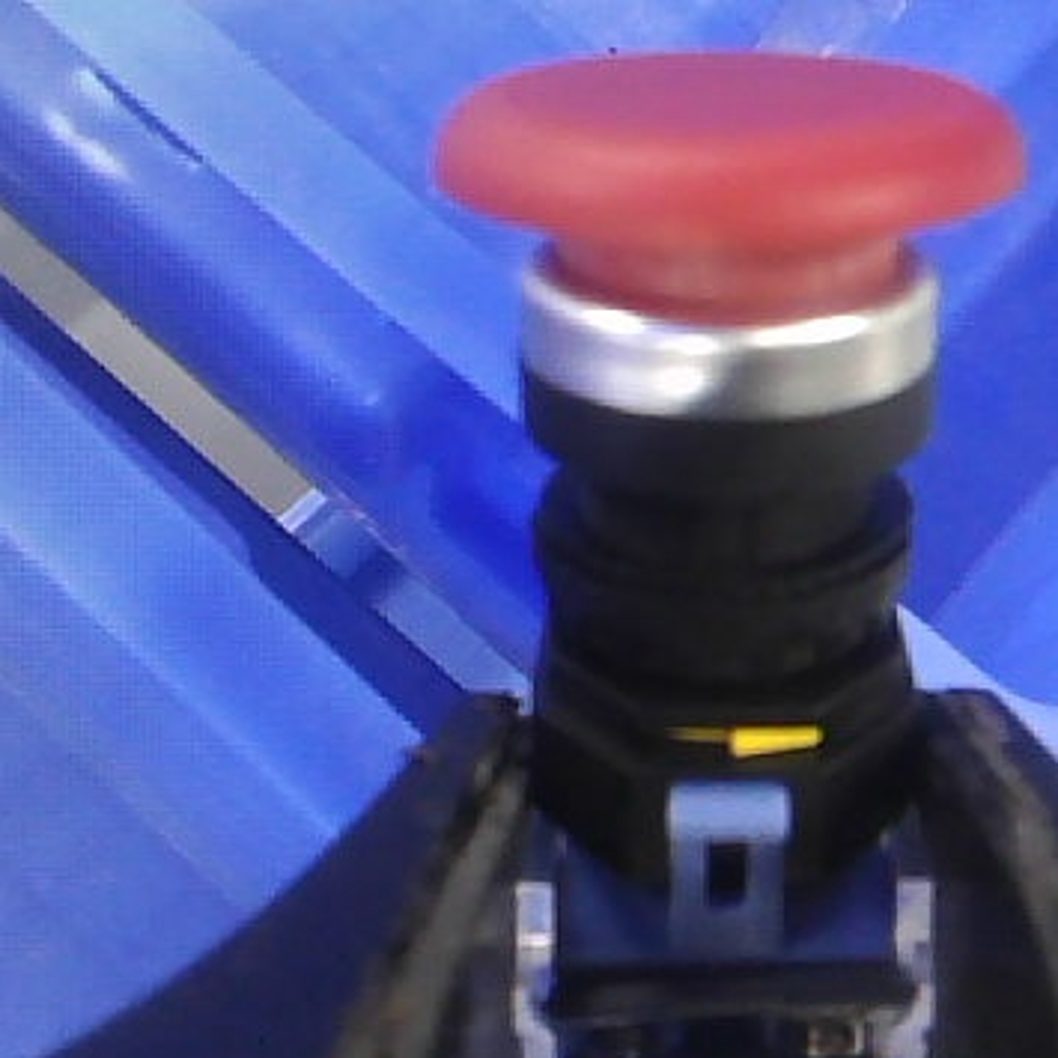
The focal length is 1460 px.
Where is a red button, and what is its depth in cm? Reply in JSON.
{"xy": [722, 189], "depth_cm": 8.8}
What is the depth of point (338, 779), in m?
0.175
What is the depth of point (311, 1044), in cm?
6.6
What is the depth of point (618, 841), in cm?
10.2
